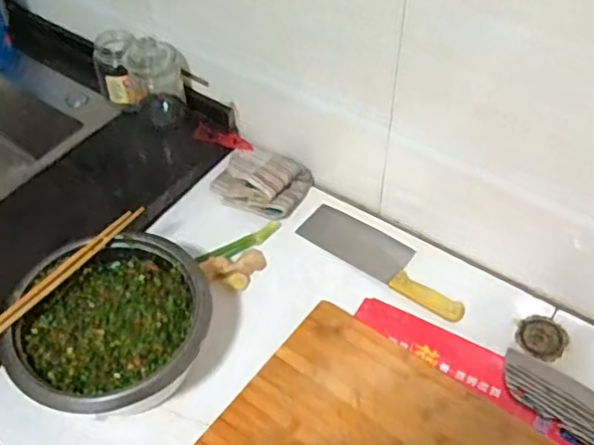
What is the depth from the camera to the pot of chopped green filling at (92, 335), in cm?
81.2
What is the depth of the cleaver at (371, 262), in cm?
93.7
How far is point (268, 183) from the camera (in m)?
0.98
